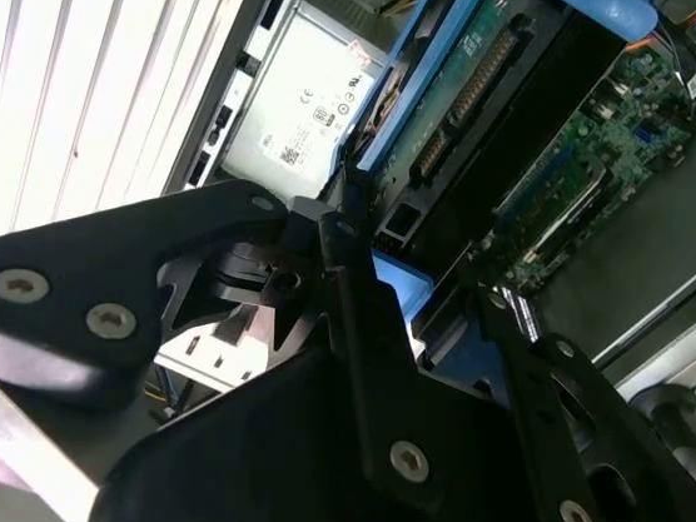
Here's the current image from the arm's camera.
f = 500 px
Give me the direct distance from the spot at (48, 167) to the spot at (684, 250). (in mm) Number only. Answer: 591
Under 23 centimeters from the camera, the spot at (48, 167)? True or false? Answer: false
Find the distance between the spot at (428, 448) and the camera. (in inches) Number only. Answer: 2.7
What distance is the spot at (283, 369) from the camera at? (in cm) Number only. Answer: 7.8
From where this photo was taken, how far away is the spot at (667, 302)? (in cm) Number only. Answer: 33.7
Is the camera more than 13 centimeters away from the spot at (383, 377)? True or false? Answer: false
